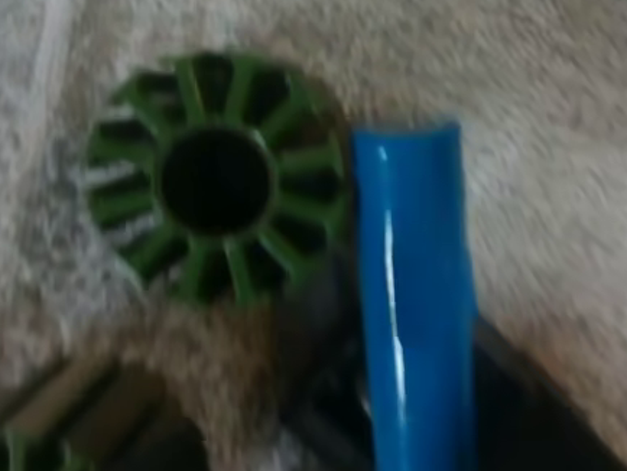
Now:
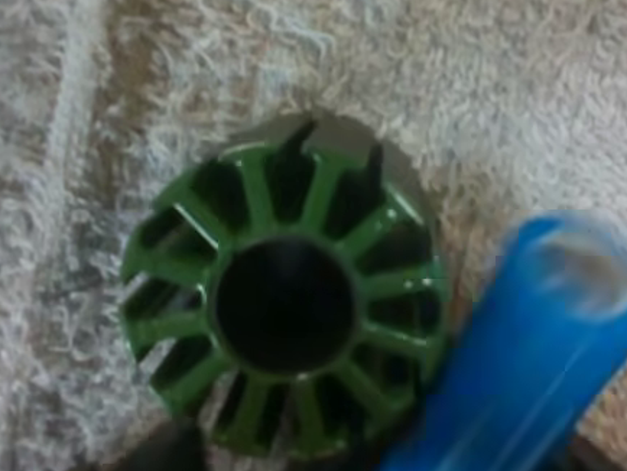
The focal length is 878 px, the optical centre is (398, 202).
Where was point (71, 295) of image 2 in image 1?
[51, 203]
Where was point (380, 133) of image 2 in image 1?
[308, 67]
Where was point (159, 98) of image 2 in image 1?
[124, 35]
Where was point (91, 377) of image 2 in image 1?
[67, 277]
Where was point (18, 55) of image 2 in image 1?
[10, 0]
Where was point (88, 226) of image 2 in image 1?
[66, 143]
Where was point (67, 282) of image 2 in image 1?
[47, 192]
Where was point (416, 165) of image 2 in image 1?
[338, 93]
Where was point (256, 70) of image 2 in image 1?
[204, 11]
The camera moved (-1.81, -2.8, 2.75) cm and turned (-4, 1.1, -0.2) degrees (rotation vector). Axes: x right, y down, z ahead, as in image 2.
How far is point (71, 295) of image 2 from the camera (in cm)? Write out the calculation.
Same point in image 1: (51, 203)
Lens distortion: small
Corrected for the turn = (51, 203) rotated by (4, -1.1, 0.2) degrees = (31, 140)
Parallax in y = 140 − 295 = -155 px
Pixels from centre = 140 − 202 = -62 px
Depth = (focal length × move down − pixels from centre × move ahead) / parallax = (878 × (-2.8) − (-62) × 2.75) / (-155) = (-2458.4 − (-170.5)) / (-155) = -2287.9 / (-155) = 14.8 cm
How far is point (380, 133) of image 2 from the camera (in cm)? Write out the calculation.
Same point in image 1: (308, 67)
Lens distortion: small
Corrected for the turn = (308, 67) rotated by (4, -1.1, 0.2) degrees = (290, 3)
Parallax in y = 3 − 133 = -130 px
Pixels from centre = 3 − 202 = -199 px
Depth = (focal length × move down − pixels from centre × move ahead) / parallax = (878 × (-2.8) − (-199) × 2.75) / (-130) = (-2458.4 − (-547.25)) / (-130) = -1911.15 / (-130) = 14.7 cm
